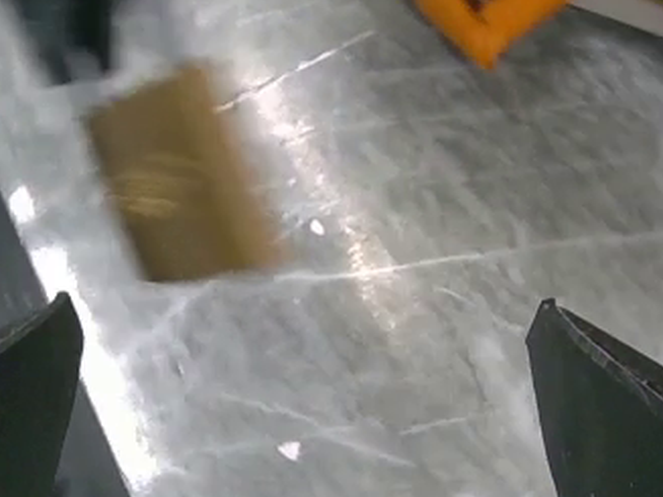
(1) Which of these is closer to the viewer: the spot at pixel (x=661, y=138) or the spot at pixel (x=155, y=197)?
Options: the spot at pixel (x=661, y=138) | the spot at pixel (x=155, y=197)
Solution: the spot at pixel (x=155, y=197)
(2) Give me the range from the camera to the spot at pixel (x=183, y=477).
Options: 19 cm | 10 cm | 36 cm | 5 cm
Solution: 36 cm
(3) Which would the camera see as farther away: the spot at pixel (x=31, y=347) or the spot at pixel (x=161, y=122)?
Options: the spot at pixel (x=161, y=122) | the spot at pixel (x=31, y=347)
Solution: the spot at pixel (x=161, y=122)
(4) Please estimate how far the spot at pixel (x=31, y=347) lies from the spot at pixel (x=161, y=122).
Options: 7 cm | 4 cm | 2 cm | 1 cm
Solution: 7 cm
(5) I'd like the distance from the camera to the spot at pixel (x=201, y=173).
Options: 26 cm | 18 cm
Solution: 18 cm
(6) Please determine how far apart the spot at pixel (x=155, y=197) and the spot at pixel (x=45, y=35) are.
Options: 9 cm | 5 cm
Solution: 5 cm
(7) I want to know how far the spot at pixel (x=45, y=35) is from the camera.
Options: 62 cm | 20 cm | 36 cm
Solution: 20 cm
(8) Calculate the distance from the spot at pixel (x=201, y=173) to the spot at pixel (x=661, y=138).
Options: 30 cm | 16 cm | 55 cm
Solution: 30 cm
